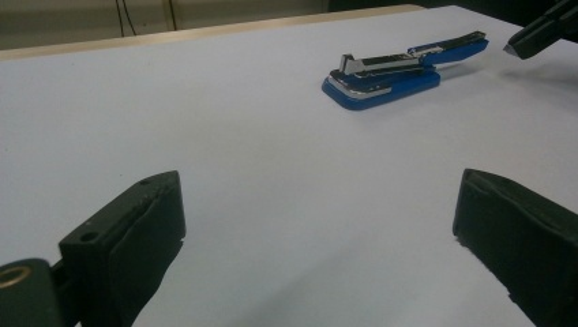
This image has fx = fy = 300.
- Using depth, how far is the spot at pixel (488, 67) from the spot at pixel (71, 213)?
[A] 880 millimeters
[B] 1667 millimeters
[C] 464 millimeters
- C
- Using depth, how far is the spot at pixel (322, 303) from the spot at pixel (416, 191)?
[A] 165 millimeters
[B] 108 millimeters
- B
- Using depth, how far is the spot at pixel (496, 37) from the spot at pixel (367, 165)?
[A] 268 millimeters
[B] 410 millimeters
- B
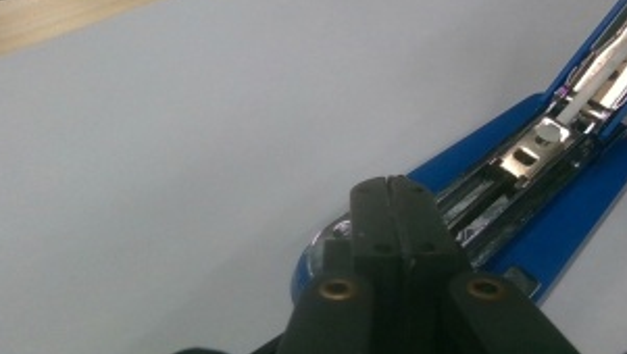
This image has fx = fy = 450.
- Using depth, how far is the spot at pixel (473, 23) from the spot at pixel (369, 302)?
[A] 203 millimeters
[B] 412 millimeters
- A
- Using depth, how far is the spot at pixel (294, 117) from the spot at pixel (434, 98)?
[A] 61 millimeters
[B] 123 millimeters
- A
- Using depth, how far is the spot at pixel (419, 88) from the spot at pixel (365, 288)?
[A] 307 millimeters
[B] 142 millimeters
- B
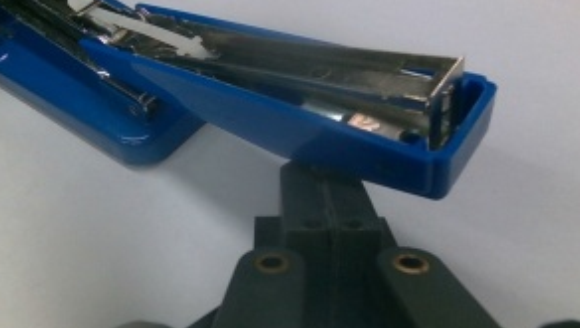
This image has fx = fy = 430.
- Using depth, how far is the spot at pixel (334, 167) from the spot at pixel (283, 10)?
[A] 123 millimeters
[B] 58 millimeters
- A
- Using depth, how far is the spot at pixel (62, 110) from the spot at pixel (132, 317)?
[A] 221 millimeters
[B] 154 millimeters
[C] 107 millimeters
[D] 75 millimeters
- D
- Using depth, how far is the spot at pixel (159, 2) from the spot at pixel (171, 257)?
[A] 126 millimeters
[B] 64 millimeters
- A
